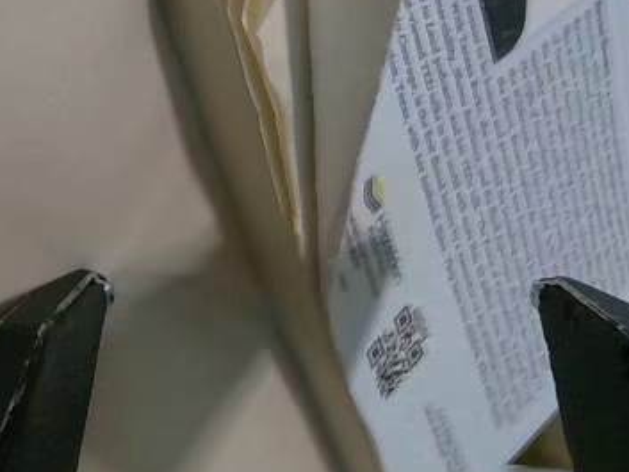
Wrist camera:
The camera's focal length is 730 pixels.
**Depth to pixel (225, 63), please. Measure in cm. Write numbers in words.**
ten centimetres

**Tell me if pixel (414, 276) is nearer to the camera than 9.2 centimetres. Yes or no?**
no

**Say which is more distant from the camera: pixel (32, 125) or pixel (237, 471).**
pixel (237, 471)

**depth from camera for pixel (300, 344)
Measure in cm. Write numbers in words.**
thirteen centimetres

